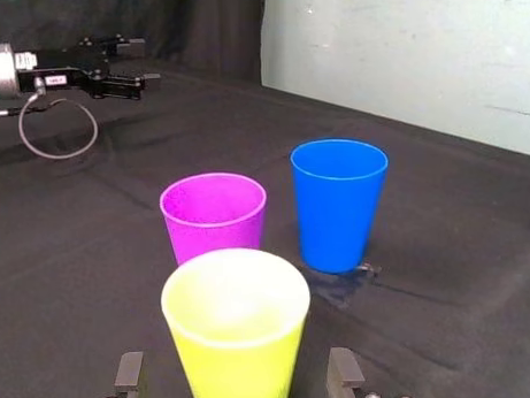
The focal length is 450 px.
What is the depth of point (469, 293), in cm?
30.1
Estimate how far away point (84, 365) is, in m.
0.274
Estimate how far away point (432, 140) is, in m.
0.509
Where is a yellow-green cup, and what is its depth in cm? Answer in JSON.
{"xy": [235, 303], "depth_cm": 21.8}
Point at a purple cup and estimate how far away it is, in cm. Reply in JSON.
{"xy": [212, 211], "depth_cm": 30.9}
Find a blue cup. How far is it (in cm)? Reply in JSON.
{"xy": [337, 231], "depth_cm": 30.5}
